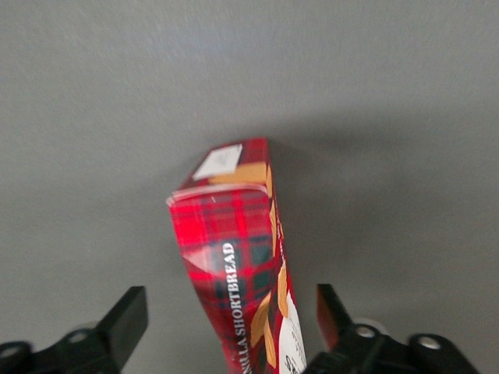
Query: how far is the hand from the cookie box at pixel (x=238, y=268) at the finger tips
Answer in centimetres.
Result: 5.2
